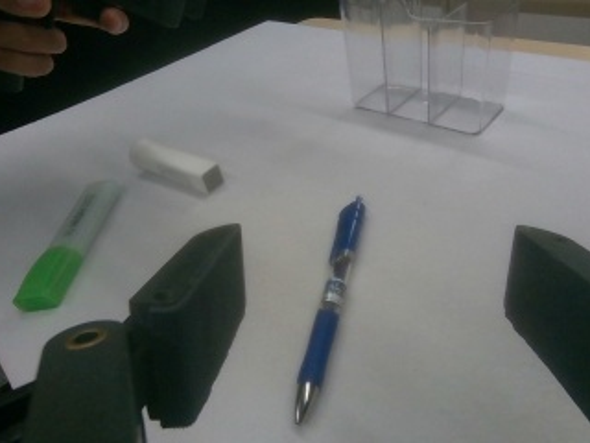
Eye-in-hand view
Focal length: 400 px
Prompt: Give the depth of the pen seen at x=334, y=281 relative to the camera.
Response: Maybe 216 mm.

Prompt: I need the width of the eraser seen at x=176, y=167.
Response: Around 23 mm across.

